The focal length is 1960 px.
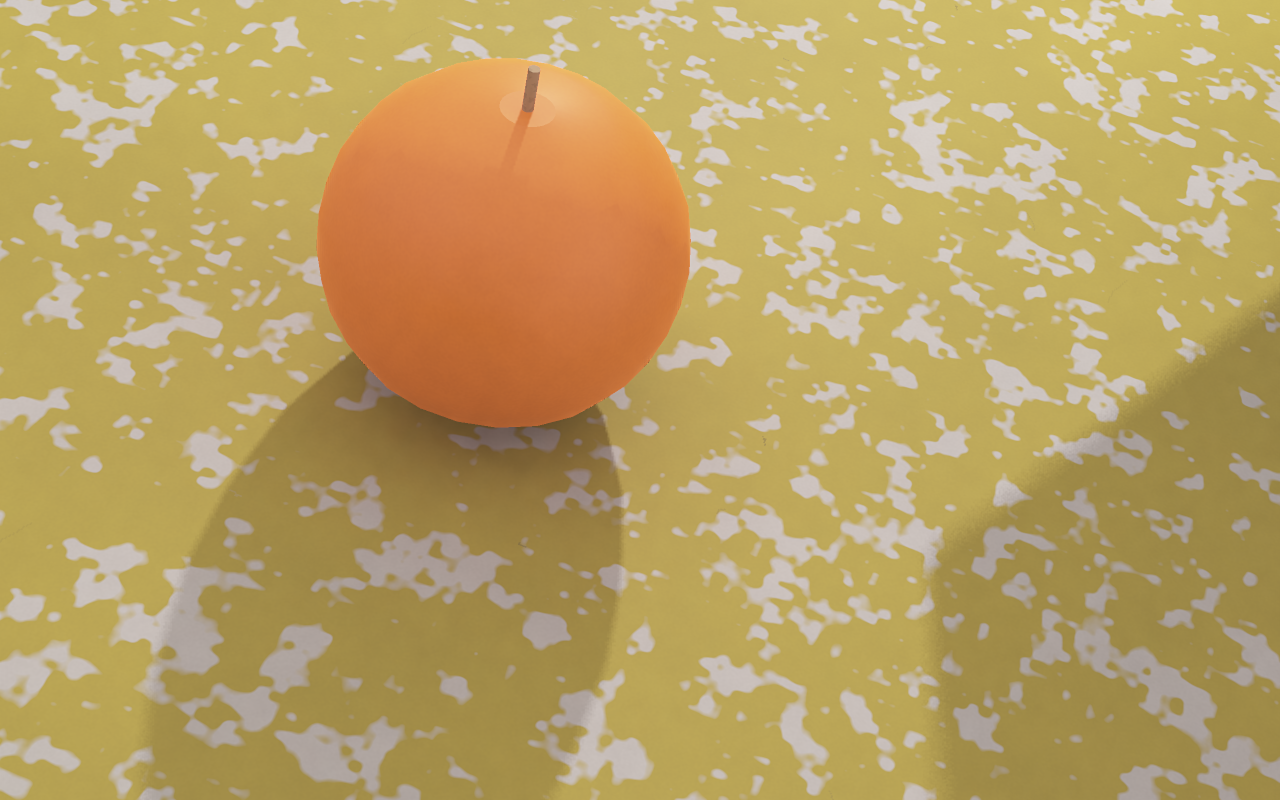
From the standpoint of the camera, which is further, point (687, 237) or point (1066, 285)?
point (1066, 285)

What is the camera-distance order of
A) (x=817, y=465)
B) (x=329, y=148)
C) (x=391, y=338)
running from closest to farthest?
(x=391, y=338)
(x=817, y=465)
(x=329, y=148)

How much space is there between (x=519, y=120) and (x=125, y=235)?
0.118m

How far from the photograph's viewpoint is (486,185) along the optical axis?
390 millimetres

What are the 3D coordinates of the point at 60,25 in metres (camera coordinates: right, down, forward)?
(-0.151, -0.098, 0.513)

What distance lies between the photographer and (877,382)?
0.473 metres

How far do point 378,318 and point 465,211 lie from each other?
3.0cm

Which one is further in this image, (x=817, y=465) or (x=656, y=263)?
(x=817, y=465)

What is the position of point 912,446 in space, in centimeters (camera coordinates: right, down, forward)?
(6.4, 1.1, 46.0)

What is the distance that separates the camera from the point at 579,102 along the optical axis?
1.340ft

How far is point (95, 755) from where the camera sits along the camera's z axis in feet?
1.204

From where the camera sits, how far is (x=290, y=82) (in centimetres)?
51.3

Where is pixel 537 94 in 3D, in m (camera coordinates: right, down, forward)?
(-0.021, -0.063, 0.406)

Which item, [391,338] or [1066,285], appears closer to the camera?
[391,338]

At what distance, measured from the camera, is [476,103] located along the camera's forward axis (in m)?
0.402

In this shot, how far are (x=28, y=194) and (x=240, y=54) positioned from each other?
3.03 inches

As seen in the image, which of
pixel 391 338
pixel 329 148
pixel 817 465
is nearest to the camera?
pixel 391 338

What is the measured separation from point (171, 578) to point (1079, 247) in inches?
10.15

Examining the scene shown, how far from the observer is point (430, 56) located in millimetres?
531

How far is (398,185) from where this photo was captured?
395 millimetres

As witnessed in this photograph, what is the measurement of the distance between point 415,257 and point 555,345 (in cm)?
3.3

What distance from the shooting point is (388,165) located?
39.8 cm

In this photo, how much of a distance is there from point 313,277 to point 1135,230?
22.3cm
